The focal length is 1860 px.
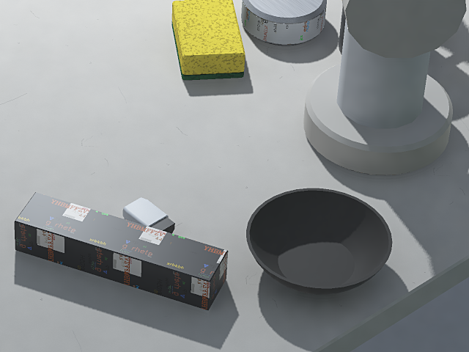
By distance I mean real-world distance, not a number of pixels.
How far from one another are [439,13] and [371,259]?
221 millimetres

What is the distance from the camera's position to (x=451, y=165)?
1.739m

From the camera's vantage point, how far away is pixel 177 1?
186.1cm

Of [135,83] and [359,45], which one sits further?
[135,83]

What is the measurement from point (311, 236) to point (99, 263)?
0.194 metres

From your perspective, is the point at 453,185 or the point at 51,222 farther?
the point at 453,185

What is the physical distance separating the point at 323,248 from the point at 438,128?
176 millimetres

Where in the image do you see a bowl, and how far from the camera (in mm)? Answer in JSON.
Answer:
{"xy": [319, 240], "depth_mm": 1646}

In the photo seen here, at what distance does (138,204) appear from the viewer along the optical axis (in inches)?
65.22

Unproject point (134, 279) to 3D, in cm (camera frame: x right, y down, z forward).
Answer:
(-8.5, 8.8, 159.0)

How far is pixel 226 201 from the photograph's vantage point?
1.686 m

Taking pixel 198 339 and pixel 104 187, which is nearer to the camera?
pixel 198 339

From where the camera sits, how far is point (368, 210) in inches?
64.46

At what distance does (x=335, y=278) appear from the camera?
1612 mm

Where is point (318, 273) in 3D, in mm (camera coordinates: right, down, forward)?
(73, 84, 1616)

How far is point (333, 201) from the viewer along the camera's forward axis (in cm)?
165.2

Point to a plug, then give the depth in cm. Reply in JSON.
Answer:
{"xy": [148, 215], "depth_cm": 164.6}

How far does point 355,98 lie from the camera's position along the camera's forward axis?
1709 mm

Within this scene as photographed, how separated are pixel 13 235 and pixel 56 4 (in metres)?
0.345
